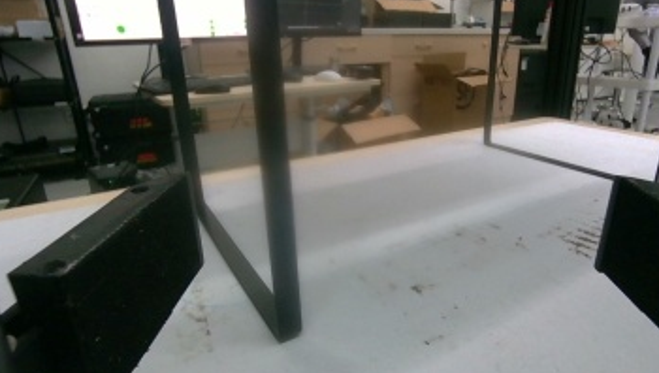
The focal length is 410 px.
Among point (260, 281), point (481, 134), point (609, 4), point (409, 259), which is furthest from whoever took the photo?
point (609, 4)

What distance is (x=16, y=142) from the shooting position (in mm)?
2762

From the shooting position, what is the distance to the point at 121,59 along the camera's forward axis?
9.217 ft

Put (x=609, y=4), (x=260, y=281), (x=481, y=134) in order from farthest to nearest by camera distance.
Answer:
(x=609, y=4) → (x=481, y=134) → (x=260, y=281)

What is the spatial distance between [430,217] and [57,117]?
122.98 inches

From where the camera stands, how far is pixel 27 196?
1362 mm

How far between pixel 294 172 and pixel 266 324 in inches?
9.48

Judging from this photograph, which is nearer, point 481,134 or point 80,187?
point 481,134

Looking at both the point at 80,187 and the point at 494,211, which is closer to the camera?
the point at 494,211

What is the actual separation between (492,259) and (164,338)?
19.5cm

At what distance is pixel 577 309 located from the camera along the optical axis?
8.21 inches

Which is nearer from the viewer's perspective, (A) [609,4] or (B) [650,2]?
(A) [609,4]

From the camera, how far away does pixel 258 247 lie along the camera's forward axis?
0.945 feet

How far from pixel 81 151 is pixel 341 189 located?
265.9 cm

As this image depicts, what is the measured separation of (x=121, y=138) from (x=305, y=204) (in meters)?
2.042

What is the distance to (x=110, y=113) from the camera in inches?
81.10

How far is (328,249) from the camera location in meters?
0.282

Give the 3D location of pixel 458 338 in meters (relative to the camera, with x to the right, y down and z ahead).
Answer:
(0.062, 0.073, 0.195)

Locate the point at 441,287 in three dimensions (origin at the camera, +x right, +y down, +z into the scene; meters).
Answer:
(0.065, 0.058, 0.234)

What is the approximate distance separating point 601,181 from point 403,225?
0.221 meters

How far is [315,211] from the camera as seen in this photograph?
34.0 cm

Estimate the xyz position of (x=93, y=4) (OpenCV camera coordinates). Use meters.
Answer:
(-0.784, -0.605, 1.386)

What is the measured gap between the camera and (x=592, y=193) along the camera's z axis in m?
0.353
